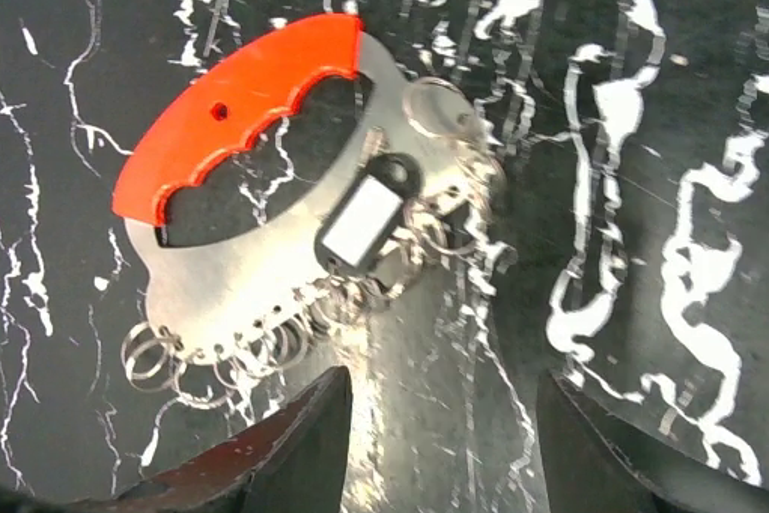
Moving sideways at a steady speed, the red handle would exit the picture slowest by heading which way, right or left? right
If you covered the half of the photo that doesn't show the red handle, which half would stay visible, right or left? left
